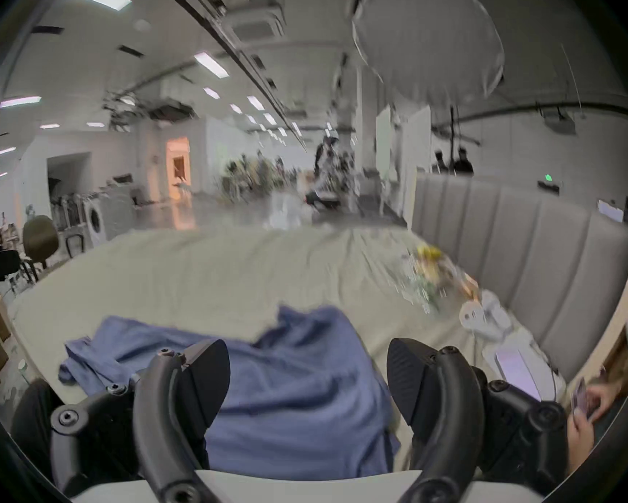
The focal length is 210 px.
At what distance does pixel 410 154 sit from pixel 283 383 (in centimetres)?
354.2

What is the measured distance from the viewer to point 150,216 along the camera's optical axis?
13.596ft

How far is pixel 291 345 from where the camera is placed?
1.216 feet

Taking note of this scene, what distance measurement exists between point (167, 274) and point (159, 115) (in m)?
7.510

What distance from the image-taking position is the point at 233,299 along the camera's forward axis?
0.505 metres

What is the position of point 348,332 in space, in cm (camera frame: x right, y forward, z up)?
(7.2, 39.8, -16.6)

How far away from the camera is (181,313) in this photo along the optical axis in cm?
43.0

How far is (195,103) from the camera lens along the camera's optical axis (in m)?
5.354

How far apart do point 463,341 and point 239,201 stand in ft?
18.774

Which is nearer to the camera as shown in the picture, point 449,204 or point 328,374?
point 328,374

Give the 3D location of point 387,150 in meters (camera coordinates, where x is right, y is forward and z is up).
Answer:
(1.444, 3.541, 1.952)

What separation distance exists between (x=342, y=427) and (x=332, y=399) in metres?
0.049

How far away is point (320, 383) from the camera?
28.5 cm

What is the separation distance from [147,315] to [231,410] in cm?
35.1

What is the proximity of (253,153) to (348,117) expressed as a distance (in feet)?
12.009

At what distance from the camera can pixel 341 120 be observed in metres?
6.401

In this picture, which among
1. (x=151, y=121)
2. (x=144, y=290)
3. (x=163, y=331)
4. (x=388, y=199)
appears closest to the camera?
(x=163, y=331)

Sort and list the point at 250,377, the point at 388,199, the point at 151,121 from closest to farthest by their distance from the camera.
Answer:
the point at 250,377, the point at 388,199, the point at 151,121

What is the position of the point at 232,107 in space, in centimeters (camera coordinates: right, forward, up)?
(-288.4, 581.4, 517.1)

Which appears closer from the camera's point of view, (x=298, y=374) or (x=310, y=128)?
(x=298, y=374)

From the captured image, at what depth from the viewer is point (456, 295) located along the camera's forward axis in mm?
517

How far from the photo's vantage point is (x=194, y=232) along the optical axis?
1.057 meters

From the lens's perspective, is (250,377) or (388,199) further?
(388,199)
